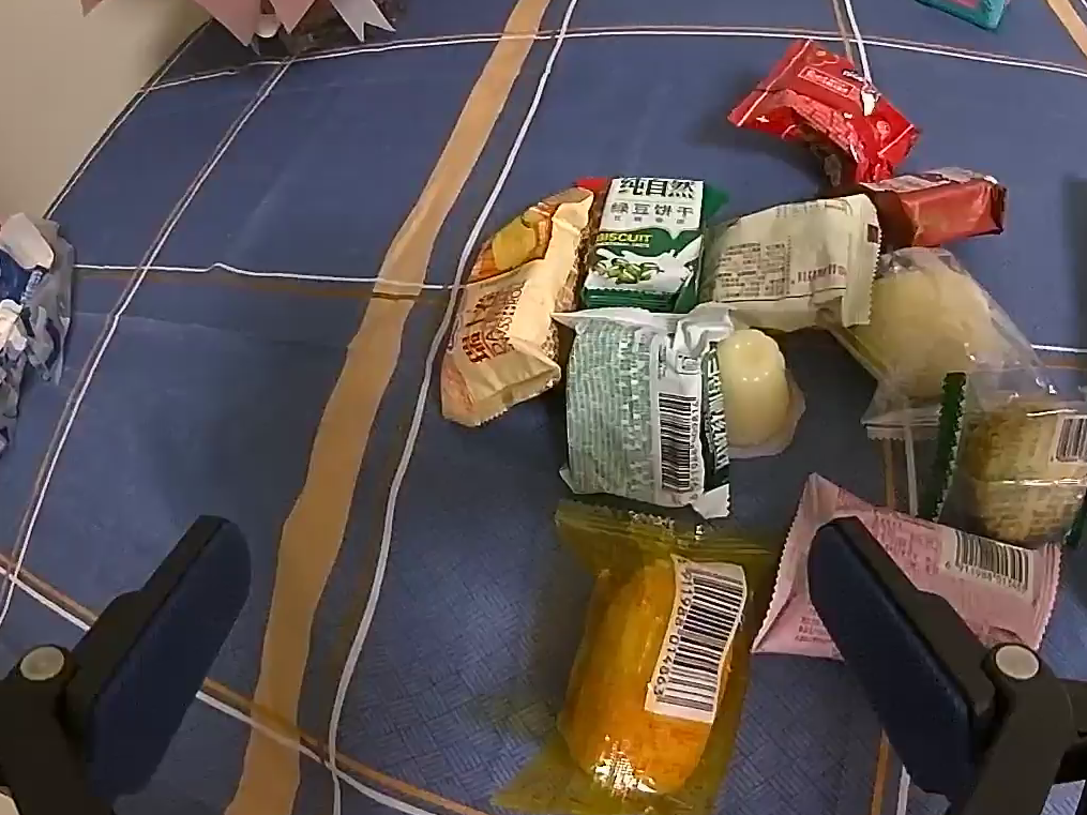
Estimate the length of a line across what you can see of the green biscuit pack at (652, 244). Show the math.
Physical span ≈ 4.3 cm
Opposite edges: (594, 241), (702, 247)
Span in the image = √((702 − 594)² + (247 − 241)²) = 108 px
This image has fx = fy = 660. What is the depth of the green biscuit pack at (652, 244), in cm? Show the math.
Distance from the camera = focal length × physical span / span in the image = 660 × 4.3 / 108 = 26.3 cm
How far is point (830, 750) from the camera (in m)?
0.17
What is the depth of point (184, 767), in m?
0.20
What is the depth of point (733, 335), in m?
0.23
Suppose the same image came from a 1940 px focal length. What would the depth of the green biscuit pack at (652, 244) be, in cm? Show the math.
Distance from the camera = focal length × physical span / span in the image = 1940 × 4.3 / 108 = 77.2 cm
